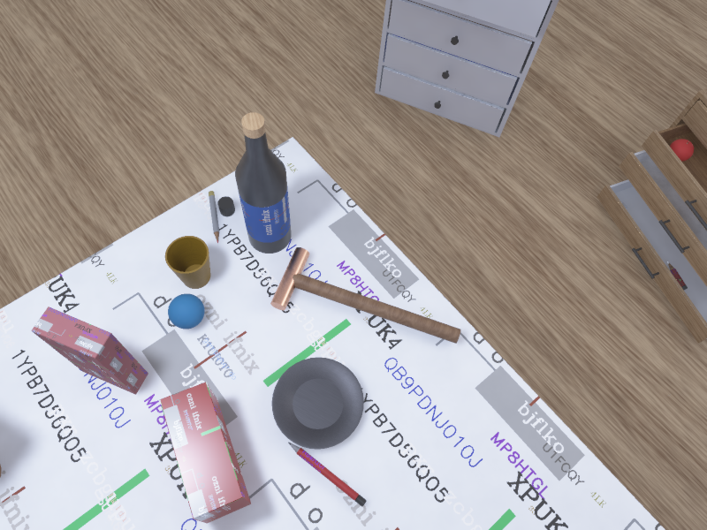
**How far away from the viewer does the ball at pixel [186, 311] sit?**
89.5cm.

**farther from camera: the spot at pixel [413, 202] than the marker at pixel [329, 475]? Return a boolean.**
True

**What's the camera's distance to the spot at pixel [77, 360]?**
81.1cm.

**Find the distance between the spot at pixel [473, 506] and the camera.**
84.1cm.

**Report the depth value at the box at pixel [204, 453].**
75.6cm.

